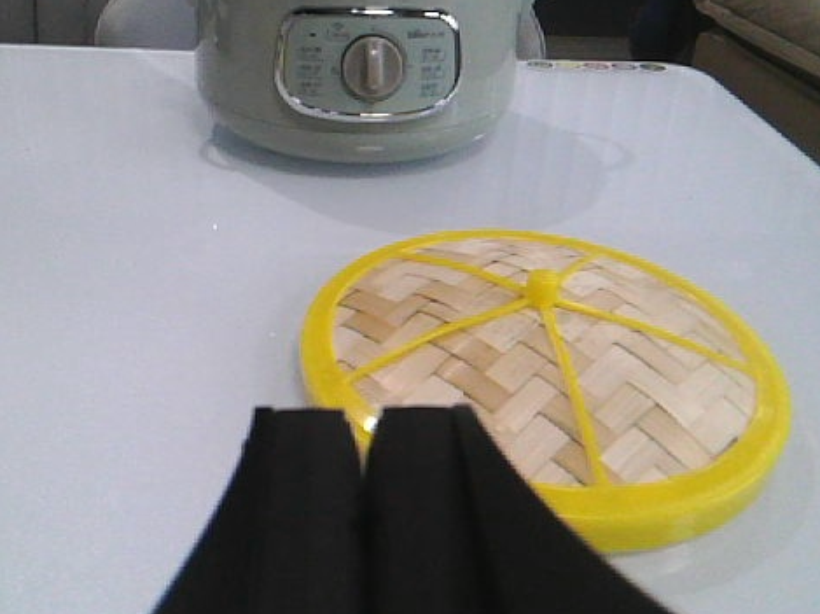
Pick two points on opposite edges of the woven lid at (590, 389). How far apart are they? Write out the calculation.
True size ≈ 21.4 cm
Edge pixels: (341, 274), (766, 471)
Size in pixels = √((766 − 341)² + (471 − 274)²) = 468 px
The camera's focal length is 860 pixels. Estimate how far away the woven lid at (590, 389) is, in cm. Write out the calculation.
Depth = focal length × true size ÷ size in pixels = 860 × 21.4 ÷ 468 = 39.3 cm
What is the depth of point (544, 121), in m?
0.728
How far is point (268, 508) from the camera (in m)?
0.092
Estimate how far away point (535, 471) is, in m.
0.328
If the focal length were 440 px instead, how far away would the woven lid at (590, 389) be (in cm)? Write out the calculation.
Depth = focal length × true size ÷ size in pixels = 440 × 21.4 ÷ 468 = 20.1 cm
